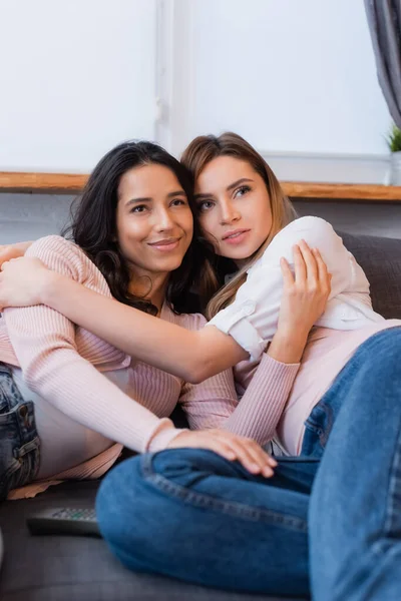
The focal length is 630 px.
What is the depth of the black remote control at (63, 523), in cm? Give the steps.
Opposite edges: (26, 521), (97, 522)
Real span parallel to the image plane ~ 11.2 cm
Span in the image = sqrt((97 - 26)**2 + (522 - 521)**2) = 71 px
Distance = focal length * real span / span in the image = 630 * 11.2 / 71 = 99.4 cm
